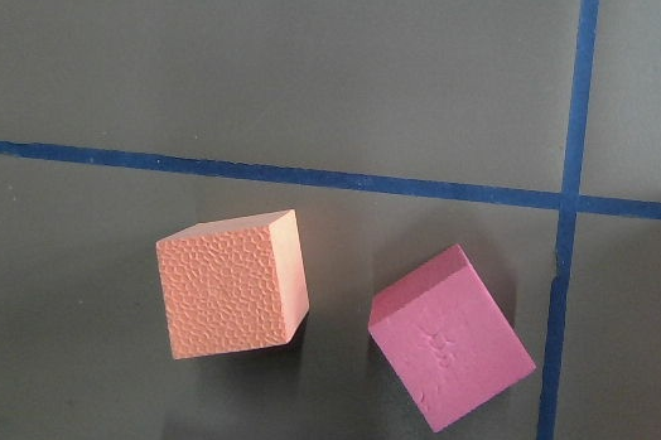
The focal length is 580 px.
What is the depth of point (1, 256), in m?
0.361
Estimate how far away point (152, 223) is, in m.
0.355
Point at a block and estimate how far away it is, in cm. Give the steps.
Pixel: (438, 325)
Edge pixels: (406, 276), (485, 399)
Size in the image = √((485 - 406)² + (399 - 276)²) = 146 px
Physical size ≈ 7.5 cm
Distance from the camera = focal length × physical size / size in the image = 580 × 7.5 / 146 = 29.8 cm
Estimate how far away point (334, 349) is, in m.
0.349
